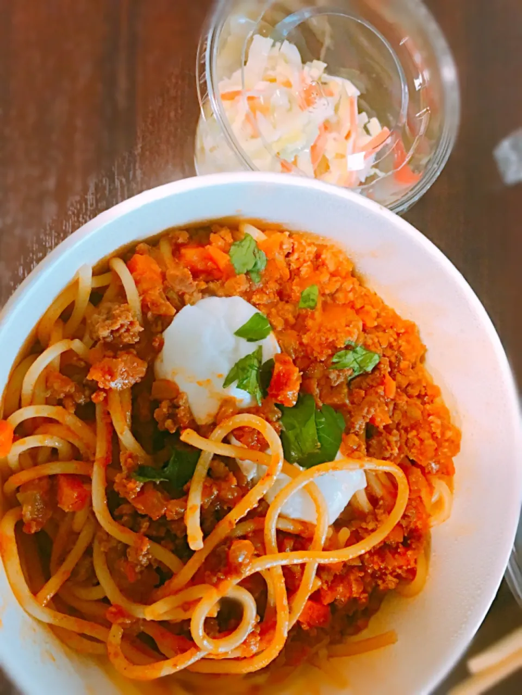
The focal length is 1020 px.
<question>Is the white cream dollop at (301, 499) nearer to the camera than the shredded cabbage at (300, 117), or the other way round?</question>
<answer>For the shredded cabbage at (300, 117) versus the white cream dollop at (301, 499), closer to the camera is the white cream dollop.</answer>
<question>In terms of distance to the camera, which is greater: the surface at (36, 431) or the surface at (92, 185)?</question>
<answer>From the camera's viewpoint, the farther of the surface at (36, 431) and the surface at (92, 185) is the surface at (92, 185).</answer>
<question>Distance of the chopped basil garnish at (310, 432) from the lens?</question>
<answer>The distance between the lens and the chopped basil garnish at (310, 432) is 29.9 cm.</answer>
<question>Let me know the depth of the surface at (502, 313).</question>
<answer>The distance between the camera and the surface at (502, 313) comes out to 38.8 cm.</answer>
